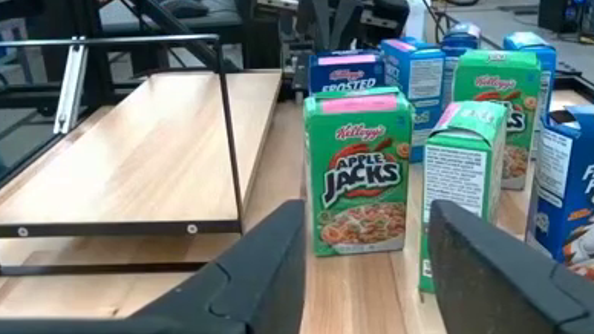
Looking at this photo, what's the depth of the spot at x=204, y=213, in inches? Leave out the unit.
14.9
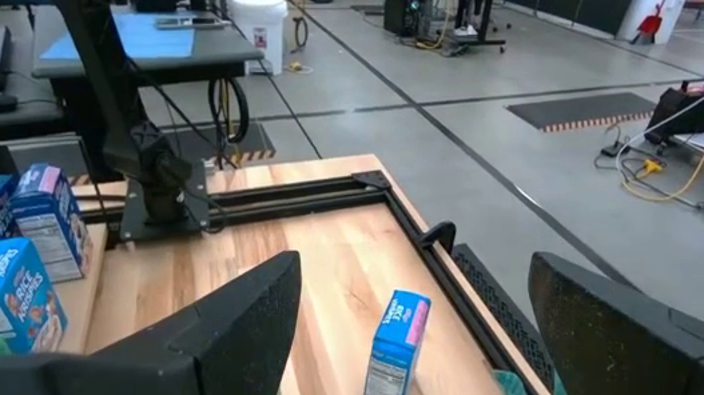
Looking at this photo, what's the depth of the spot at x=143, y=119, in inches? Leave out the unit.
23.8
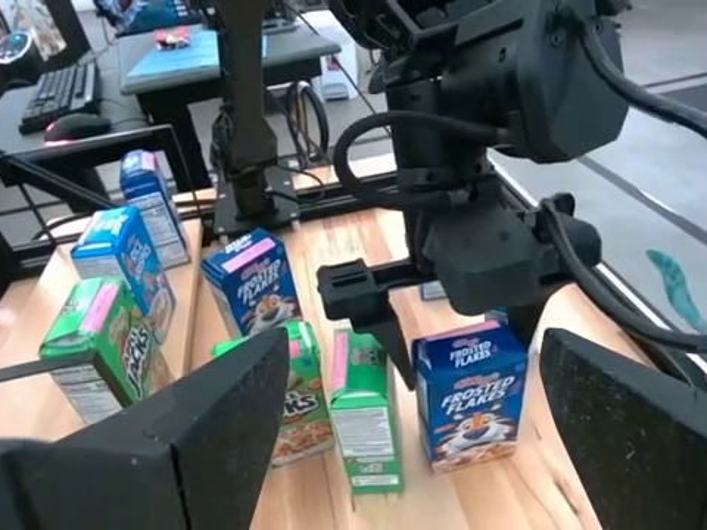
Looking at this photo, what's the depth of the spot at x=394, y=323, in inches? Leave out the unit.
11.7
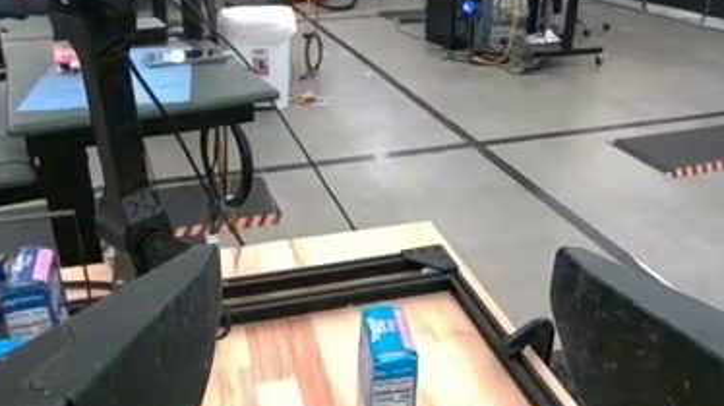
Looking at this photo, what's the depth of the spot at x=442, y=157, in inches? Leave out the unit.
128.2
